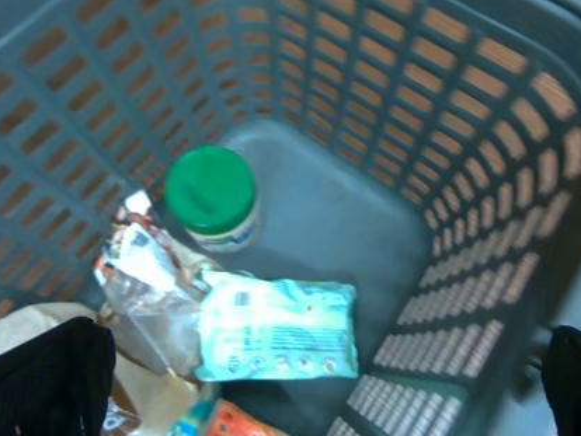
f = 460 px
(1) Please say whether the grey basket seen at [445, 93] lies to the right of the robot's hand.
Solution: yep
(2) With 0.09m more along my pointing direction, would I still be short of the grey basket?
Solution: yep
